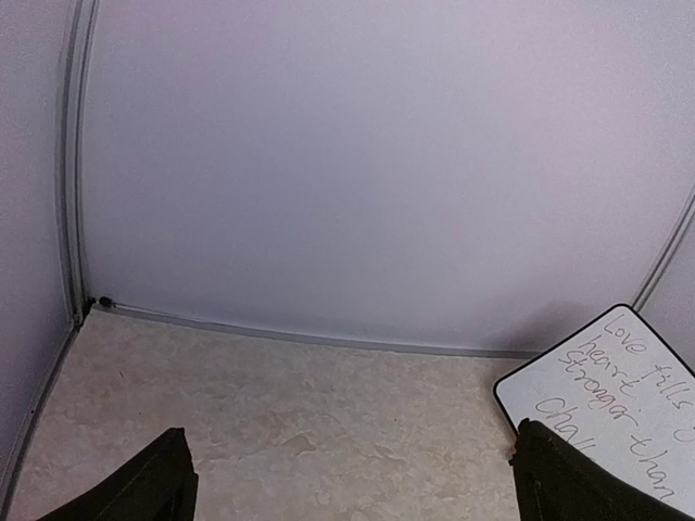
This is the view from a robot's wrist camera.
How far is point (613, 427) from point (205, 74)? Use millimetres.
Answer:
~741 millimeters
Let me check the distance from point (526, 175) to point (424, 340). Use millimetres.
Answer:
~353 millimeters
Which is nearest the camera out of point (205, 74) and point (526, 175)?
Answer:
Point (205, 74)
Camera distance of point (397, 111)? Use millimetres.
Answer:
~482 millimeters
